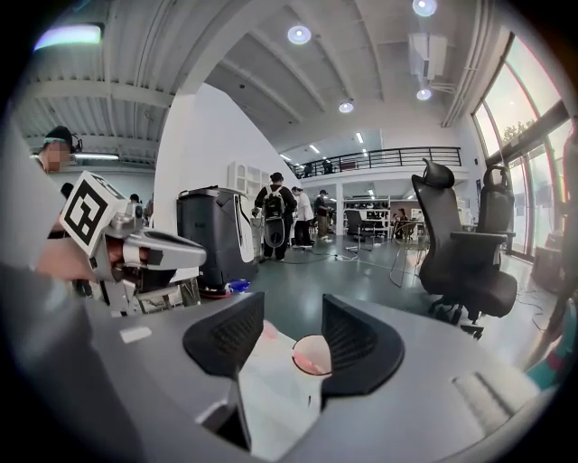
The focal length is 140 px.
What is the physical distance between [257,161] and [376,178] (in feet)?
14.728

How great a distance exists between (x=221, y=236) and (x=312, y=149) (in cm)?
756.4

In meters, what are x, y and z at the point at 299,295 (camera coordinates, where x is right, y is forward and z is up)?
(0.075, 1.262, -0.664)

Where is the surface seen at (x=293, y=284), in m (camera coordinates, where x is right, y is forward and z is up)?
(0.015, 1.502, -0.650)

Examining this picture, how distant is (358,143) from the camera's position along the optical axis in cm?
581.4

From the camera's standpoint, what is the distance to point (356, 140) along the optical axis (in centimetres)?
571.3

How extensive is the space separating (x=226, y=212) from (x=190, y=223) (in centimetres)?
36.8

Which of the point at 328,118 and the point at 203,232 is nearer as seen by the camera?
the point at 203,232

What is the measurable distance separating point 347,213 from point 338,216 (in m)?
2.720

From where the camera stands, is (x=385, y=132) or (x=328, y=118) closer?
(x=385, y=132)

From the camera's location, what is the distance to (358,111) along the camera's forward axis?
4.508 meters

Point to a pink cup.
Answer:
(312, 356)

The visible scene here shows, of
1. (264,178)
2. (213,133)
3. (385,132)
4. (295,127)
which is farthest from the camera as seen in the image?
(295,127)

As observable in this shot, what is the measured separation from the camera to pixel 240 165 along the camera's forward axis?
8.193 ft

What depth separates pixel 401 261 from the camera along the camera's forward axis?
2.061 m

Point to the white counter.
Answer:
[261,391]

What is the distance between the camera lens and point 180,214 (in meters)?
1.171

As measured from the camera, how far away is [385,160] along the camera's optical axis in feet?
15.420

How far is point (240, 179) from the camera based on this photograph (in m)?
2.526
